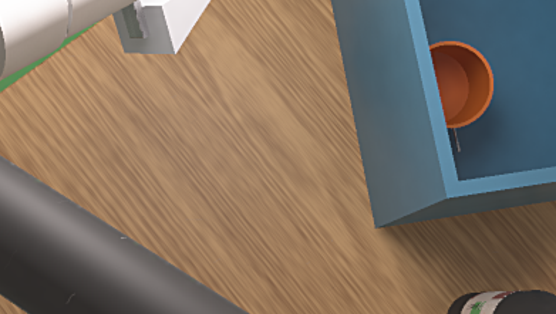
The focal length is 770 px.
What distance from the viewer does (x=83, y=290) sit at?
0.244 meters

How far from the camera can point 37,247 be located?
0.812ft

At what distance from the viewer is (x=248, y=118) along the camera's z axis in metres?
0.765

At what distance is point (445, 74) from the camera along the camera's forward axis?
30.07 inches
